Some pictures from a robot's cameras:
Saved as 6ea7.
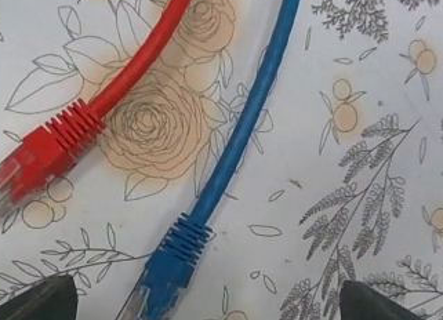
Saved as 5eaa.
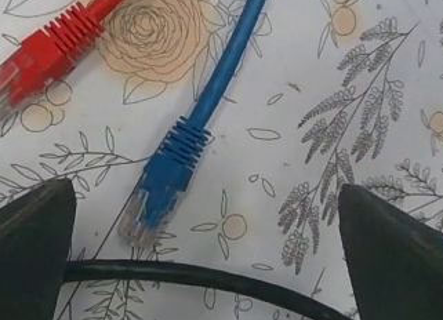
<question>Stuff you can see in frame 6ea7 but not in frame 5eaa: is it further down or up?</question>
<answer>Up</answer>
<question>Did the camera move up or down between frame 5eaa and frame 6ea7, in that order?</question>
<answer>Up</answer>
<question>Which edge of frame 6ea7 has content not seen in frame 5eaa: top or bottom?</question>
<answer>Top</answer>
